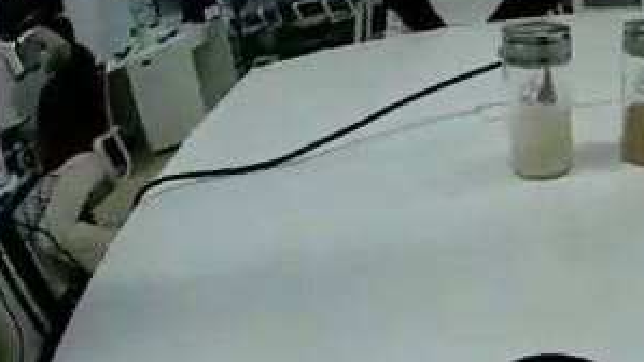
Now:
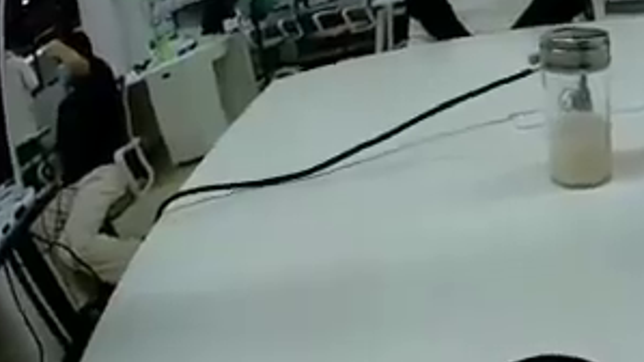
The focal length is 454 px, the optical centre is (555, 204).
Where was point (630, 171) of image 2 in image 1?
[592, 163]
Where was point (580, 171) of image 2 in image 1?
[540, 163]
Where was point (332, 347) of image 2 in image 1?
[300, 330]
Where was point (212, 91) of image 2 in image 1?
[191, 79]
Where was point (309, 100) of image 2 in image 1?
[284, 89]
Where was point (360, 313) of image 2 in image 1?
[327, 297]
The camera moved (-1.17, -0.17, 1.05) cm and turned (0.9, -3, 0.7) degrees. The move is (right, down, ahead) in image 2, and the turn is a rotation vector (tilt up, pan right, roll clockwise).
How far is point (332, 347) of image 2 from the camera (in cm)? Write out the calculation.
In image 1: (300, 330)
Lens distortion: too large to triangulate
Estimated depth ≈ 23.5 cm
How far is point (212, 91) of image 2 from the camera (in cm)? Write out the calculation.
In image 1: (191, 79)
Lens distortion: too large to triangulate
Estimated depth ≈ 252.4 cm
